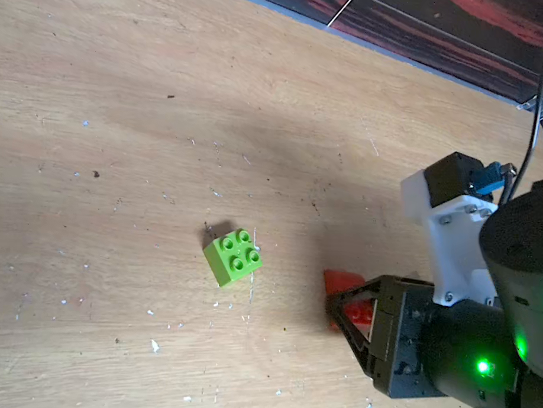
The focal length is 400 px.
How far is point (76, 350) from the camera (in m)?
0.246
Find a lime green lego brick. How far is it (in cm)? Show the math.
Location: (232, 253)
Edge pixels: (211, 267), (254, 246)
Span in the image = √((254 - 211)² + (267 - 246)²) = 48 px
Real span ≈ 3.7 cm
Depth = focal length × real span / span in the image = 400 × 3.7 / 48 = 30.8 cm
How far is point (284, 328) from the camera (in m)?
0.319
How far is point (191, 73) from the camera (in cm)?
37.9
